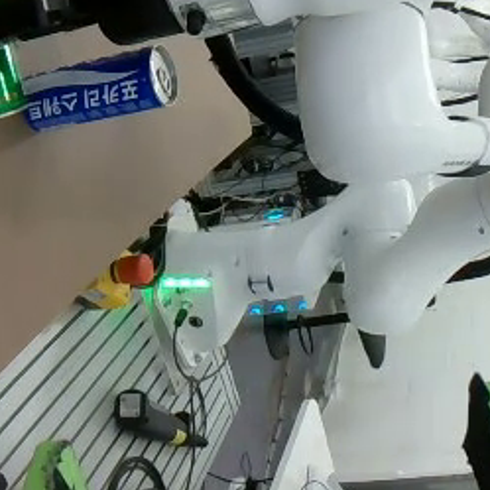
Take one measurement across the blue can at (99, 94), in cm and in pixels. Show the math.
Real size ≈ 4.8 cm
Endpoints: (92, 61), (104, 117)
Apparent size = √((104 − 92)² + (117 − 61)²) = 57 px
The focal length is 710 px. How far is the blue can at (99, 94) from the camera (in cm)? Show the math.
Depth = focal length × real size / apparent size = 710 × 4.8 / 57 = 59.8 cm
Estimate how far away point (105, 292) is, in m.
0.848
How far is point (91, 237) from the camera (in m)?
0.678
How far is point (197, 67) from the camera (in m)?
0.984
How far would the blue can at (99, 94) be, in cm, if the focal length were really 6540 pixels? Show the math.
Depth = focal length × real size / apparent size = 6540 × 4.8 / 57 = 550.7 cm
